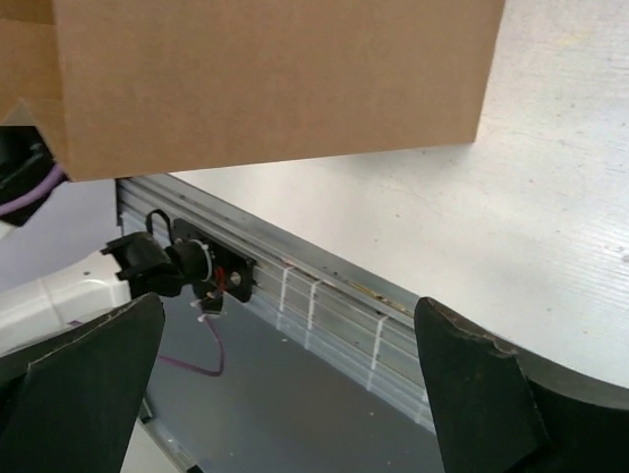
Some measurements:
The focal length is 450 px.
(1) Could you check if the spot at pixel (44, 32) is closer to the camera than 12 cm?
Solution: nope
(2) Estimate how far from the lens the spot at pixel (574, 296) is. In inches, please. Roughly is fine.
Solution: Approximately 13 in.
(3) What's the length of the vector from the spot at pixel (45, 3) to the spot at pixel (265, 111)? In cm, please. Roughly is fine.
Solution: Looks like 13 cm.
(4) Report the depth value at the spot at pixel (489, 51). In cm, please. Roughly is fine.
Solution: The spot at pixel (489, 51) sits about 34 cm away.
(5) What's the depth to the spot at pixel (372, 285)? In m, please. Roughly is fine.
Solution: Roughly 0.48 m from the viewpoint.
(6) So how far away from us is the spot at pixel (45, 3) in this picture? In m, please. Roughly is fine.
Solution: The spot at pixel (45, 3) sits about 0.22 m away.
